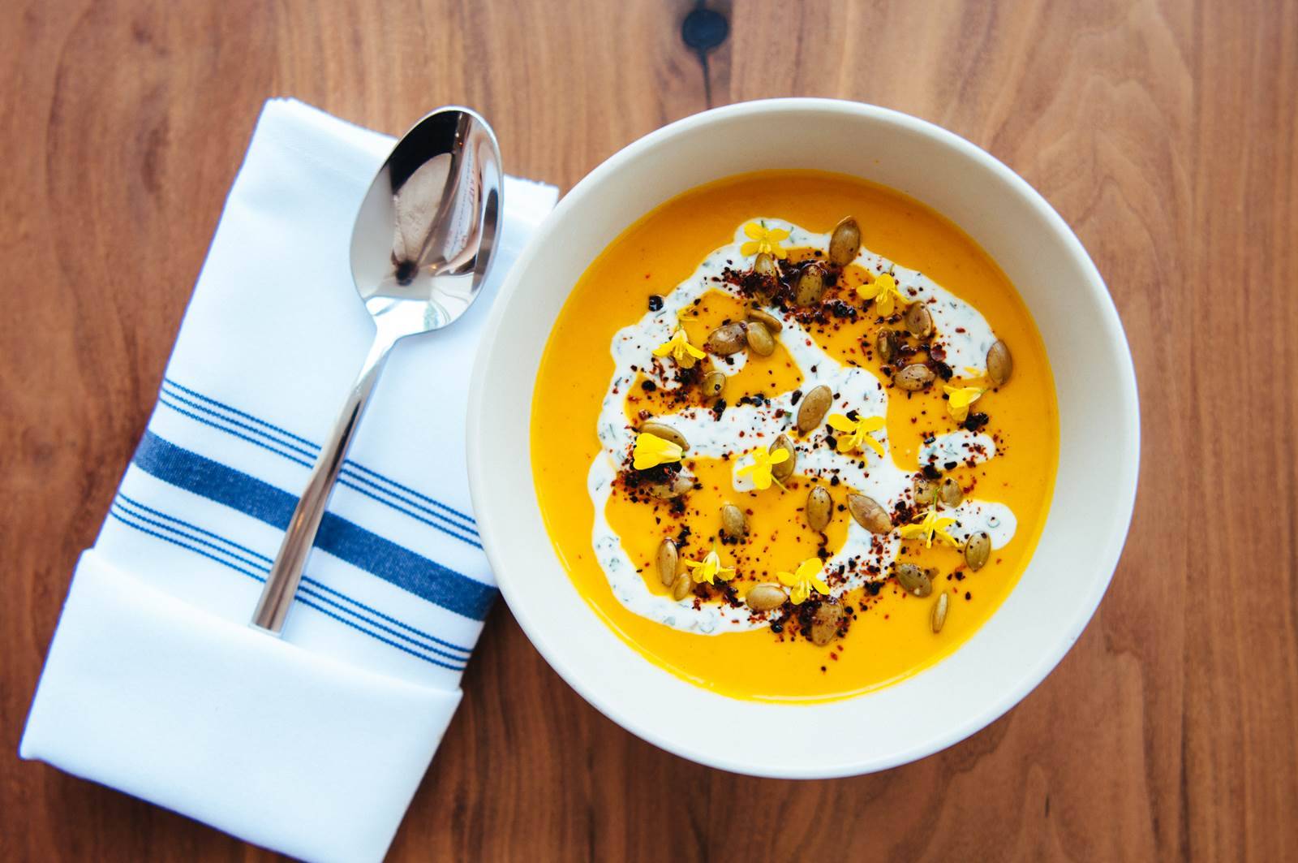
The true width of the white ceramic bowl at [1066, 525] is 0.184 m.
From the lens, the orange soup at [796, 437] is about 0.363 m away.
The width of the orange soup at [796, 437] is 0.150 m.
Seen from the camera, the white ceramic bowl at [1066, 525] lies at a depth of 0.356 m.
